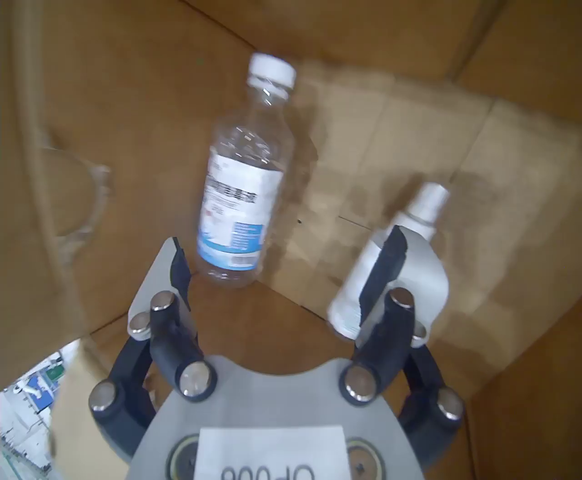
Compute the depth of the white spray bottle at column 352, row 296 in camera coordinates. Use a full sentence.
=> The camera sees the white spray bottle at column 352, row 296 at a depth of 17.2 centimeters.
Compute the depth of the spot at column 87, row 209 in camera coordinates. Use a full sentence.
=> The camera sees the spot at column 87, row 209 at a depth of 11.5 centimeters.
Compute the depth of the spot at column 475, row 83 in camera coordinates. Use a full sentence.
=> The camera sees the spot at column 475, row 83 at a depth of 11.8 centimeters.
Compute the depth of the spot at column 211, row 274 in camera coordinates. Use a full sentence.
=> The camera sees the spot at column 211, row 274 at a depth of 19.9 centimeters.
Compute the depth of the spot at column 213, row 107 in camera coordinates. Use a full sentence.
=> The camera sees the spot at column 213, row 107 at a depth of 15.8 centimeters.
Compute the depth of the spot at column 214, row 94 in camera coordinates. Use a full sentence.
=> The camera sees the spot at column 214, row 94 at a depth of 15.4 centimeters.
